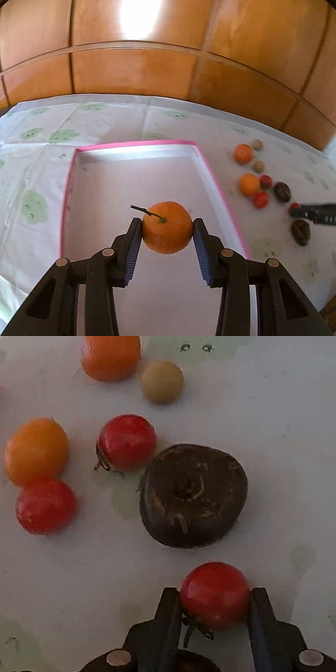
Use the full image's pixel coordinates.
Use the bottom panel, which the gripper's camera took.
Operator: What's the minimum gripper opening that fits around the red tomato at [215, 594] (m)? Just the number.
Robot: 0.024
